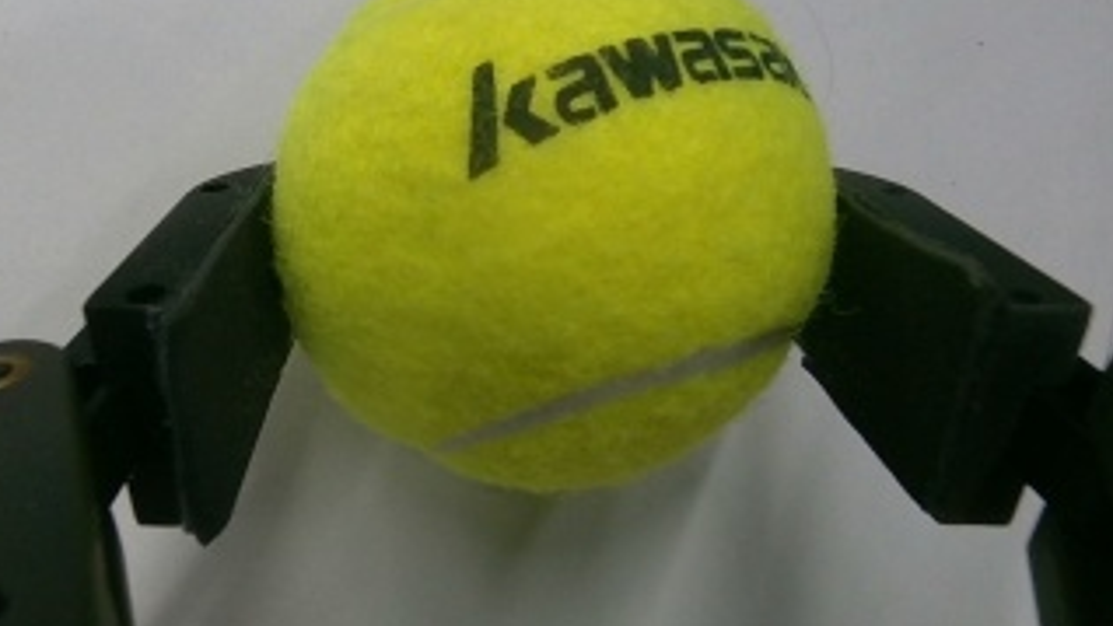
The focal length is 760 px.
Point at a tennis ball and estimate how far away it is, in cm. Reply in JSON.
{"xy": [551, 204], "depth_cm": 6.7}
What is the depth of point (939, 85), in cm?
17.0
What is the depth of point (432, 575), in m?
0.105
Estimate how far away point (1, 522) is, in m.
0.056
